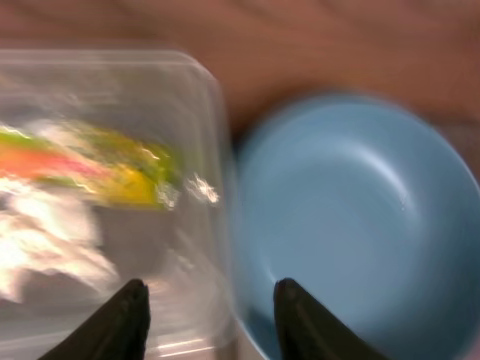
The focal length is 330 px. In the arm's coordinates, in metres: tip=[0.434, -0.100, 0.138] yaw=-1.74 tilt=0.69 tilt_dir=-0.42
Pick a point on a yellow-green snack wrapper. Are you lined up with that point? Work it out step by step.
Yellow-green snack wrapper: at (66, 164)
Where the gripper would land if it went straight down: (166, 267)
Gap right in the image ≈ -0.068 m
Gap up in the image ≈ 0.065 m
Image right, in the arm's axes = (cos(yaw), sin(yaw)) = (cos(-1.74), sin(-1.74)) = (-0.168, -0.986)
Image up, in the arm's axes = (-sin(yaw), cos(yaw)) = (0.986, -0.168)
Move = gap right · image right + gap up · image up = -0.068 · (-0.168, -0.986) + 0.065 · (0.986, -0.168) = (0.076, 0.056) m
Target = tip + move = (0.434, -0.100) + (0.076, 0.056) = (0.510, -0.044) m
Length of the move = √(0.076² + 0.056²) = 0.094 m
Lined up (within 0.02 m)? 0.094 ≥ 0.02, so no
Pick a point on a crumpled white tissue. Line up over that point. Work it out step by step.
Crumpled white tissue: at (17, 249)
Where the gripper would land if it went straight down: (166, 267)
Gap right in the image ≈ -0.093 m
Gap up in the image ≈ 0.012 m
Image right, in the arm's axes = (cos(yaw), sin(yaw)) = (cos(-1.74), sin(-1.74)) = (-0.168, -0.986)
Image up, in the arm's axes = (-sin(yaw), cos(yaw)) = (0.986, -0.168)
Move = gap right · image right + gap up · image up = -0.093 · (-0.168, -0.986) + 0.012 · (0.986, -0.168) = (0.027, 0.090) m
Target = tip + move = (0.434, -0.100) + (0.027, 0.090) = (0.461, -0.010) m
Length of the move = √(0.027² + 0.090²) = 0.094 m
Lined up already (within 0.02 m)? 0.094 ≥ 0.02, so no
